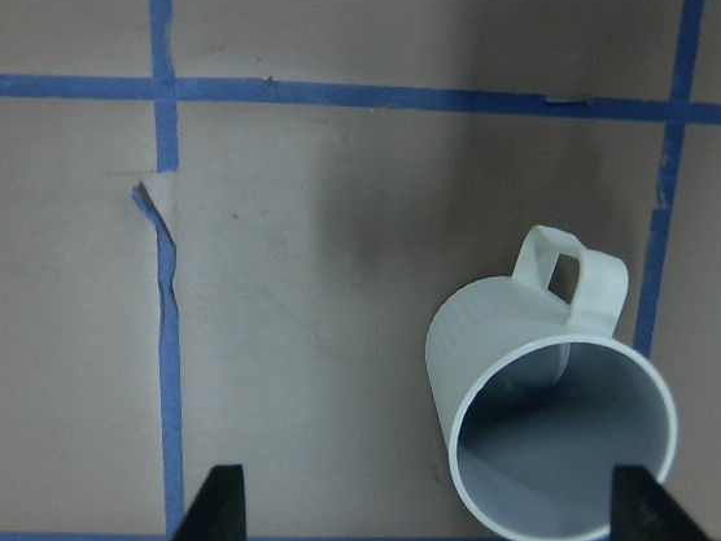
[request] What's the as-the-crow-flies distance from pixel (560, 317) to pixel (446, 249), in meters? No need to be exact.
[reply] 0.08
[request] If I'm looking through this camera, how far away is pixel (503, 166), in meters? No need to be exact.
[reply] 0.28
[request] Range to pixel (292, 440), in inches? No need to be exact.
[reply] 12
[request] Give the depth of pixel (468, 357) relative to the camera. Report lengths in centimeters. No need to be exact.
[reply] 23
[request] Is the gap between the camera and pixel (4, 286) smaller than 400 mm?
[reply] Yes.
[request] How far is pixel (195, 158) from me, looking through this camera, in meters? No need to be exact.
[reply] 0.28
